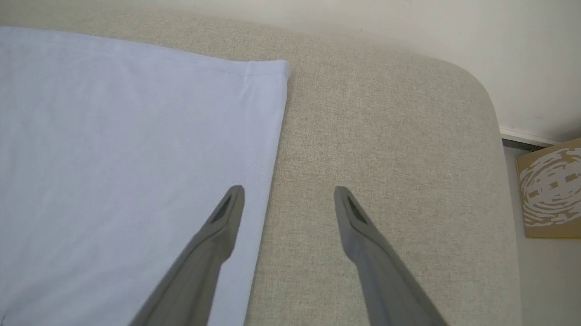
[request] Tell me how far it is between the spot at pixel (360, 314) and the spot at pixel (350, 95).
[A] 22.1 cm [B] 10.2 cm
[reply] [A] 22.1 cm
[request] Need depth of the spot at pixel (273, 222) from the camera.
[A] 5.1 cm [B] 20.5 cm [C] 10.2 cm [D] 41.2 cm
[reply] [B] 20.5 cm
[request] Camera-to-spot at pixel (325, 127) range?
[A] 24.3 cm [B] 94.3 cm [C] 185.5 cm [D] 47.9 cm
[reply] [A] 24.3 cm
[request] Of the spot at pixel (307, 298) and the spot at pixel (350, 95), which has the smaller depth?
[A] the spot at pixel (307, 298) [B] the spot at pixel (350, 95)
[reply] [A] the spot at pixel (307, 298)
[request] Compute the norm of the vector from the spot at pixel (111, 302) to the spot at pixel (273, 222).
[A] 3.9 cm [B] 7.5 cm [C] 14.3 cm
[reply] [C] 14.3 cm
[request] Need depth of the spot at pixel (111, 302) from the camera.
[A] 26.6 cm [B] 17.3 cm
[reply] [B] 17.3 cm
[request] Please tell me the depth of the spot at pixel (107, 115) as seen from the camera.
[A] 4.5 cm [B] 21.8 cm [C] 9.9 cm [D] 2.1 cm
[reply] [B] 21.8 cm
[request] depth from camera for the spot at pixel (360, 314)
[A] 19.3 cm [B] 42.3 cm
[reply] [A] 19.3 cm
